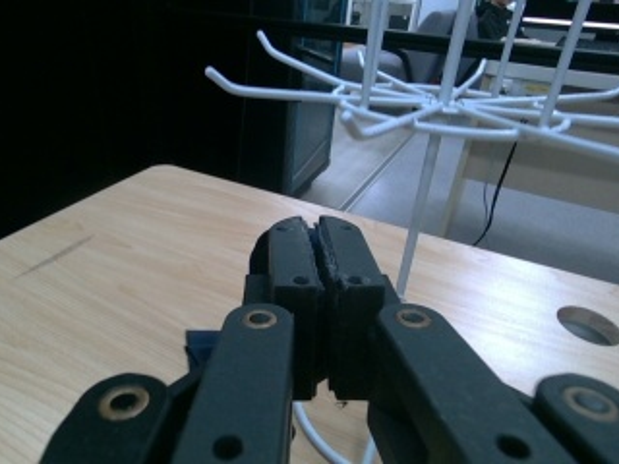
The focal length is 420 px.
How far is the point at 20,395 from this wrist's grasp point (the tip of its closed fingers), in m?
0.269

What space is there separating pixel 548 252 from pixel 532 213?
0.357 m

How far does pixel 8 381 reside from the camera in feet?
0.900

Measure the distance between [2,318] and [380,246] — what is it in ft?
1.180

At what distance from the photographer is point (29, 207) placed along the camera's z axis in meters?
1.090

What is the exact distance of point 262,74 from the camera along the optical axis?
4.308 feet

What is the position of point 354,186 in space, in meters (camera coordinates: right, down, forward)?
(0.228, -0.232, 2.172)

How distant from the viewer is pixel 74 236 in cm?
43.1

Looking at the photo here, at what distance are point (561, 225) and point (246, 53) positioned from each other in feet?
5.337

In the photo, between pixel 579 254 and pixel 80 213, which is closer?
pixel 80 213

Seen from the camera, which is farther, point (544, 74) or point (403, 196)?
point (403, 196)

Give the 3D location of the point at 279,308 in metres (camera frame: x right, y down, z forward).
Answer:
(-0.005, 0.013, 0.074)

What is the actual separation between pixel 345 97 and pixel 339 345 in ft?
0.423

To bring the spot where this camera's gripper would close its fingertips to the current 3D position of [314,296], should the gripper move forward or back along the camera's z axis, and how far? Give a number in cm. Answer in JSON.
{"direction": "back", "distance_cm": 3.4}

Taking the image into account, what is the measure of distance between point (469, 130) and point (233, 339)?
12.3cm

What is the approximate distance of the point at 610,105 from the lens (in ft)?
4.081

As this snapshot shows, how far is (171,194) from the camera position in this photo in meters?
0.532

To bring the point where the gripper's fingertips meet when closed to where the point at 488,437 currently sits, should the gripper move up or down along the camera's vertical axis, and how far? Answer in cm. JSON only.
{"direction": "down", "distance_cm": 1.7}

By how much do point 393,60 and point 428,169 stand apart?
3.226m

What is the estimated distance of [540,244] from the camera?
6.064 feet

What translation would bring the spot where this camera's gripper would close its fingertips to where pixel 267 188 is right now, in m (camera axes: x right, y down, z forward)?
(-0.159, -0.171, 1.472)

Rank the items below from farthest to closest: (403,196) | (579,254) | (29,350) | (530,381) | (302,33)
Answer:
(403,196) → (579,254) → (302,33) → (530,381) → (29,350)

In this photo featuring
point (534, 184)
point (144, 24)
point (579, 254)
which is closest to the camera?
point (144, 24)

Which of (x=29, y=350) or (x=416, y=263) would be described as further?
(x=416, y=263)

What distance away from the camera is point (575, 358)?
0.350 m

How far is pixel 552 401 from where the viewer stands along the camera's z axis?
58 mm

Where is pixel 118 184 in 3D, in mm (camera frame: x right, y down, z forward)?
(-254, -63, 542)
